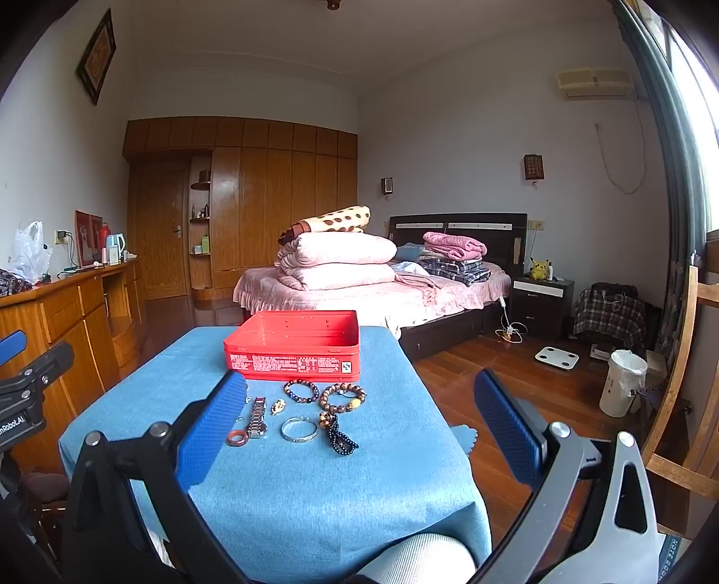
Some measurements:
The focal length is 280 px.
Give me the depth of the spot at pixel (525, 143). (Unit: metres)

2.00

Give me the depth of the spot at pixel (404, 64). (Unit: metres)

2.85

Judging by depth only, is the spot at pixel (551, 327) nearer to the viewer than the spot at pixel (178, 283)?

yes

